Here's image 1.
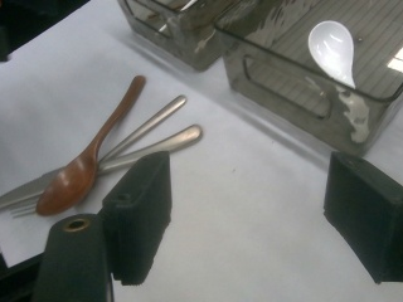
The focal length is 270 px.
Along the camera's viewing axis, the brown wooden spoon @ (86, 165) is 259 mm out.
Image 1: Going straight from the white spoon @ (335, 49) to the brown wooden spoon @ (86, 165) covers 262 mm.
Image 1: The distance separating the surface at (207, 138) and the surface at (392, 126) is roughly 166 mm.
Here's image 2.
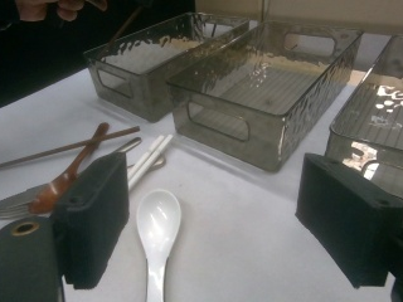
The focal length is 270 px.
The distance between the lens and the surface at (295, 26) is 450 mm.
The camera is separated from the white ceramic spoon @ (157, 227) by 254 mm.
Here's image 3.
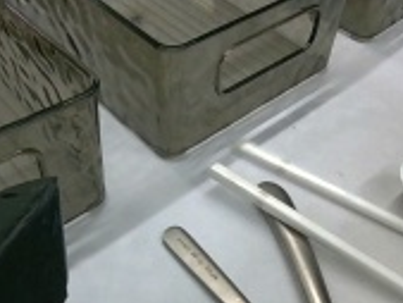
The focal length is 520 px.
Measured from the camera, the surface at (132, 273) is 246 mm away.
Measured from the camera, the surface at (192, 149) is 305 mm away.
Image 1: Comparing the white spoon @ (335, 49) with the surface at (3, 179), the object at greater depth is the surface at (3, 179).
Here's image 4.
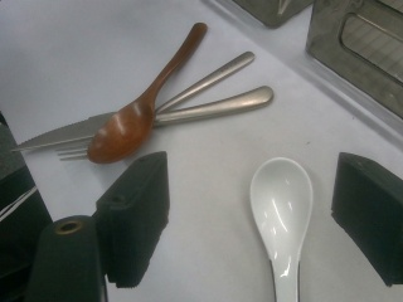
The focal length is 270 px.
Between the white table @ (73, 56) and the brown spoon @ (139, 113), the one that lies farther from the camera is the white table.
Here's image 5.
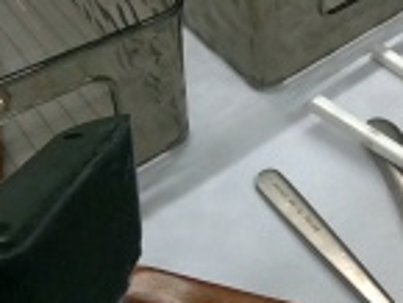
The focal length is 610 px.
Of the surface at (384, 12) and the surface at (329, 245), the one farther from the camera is the surface at (384, 12).
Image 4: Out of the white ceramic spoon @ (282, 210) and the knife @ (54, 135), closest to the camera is the white ceramic spoon.
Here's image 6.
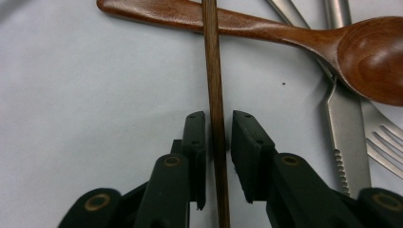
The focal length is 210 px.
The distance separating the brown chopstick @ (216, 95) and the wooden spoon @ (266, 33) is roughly 40 mm.
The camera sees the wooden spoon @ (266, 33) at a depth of 97 mm.
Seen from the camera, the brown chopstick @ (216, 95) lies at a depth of 88 mm.
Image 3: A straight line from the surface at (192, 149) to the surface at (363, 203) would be 102 mm long.
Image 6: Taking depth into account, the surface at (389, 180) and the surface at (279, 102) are 83 mm apart.
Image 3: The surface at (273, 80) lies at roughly 322 mm from the camera.
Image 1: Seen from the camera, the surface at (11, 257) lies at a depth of 256 mm.
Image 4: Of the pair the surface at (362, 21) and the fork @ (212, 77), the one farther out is the fork @ (212, 77).
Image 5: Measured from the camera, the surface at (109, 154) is 88 mm away.
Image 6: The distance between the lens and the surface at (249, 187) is 75 mm.
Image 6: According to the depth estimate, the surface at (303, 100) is 115 mm from the camera.
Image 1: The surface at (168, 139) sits 271 mm from the camera.
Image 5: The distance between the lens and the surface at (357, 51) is 309 mm.
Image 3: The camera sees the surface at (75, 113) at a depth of 219 mm.
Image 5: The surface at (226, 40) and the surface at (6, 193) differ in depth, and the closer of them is the surface at (6, 193).
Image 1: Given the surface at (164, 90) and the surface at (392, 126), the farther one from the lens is the surface at (164, 90).
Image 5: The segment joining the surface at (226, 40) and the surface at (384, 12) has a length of 91 mm.
